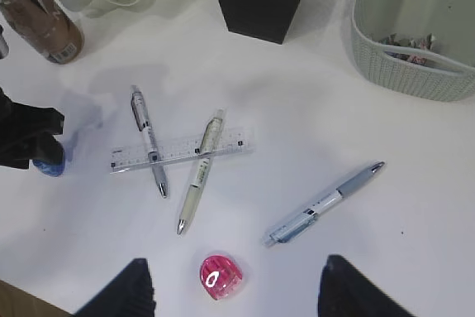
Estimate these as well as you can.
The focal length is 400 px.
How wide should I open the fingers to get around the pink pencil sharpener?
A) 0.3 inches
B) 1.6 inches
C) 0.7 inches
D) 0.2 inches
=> B
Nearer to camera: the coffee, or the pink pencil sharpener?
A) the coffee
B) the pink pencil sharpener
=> B
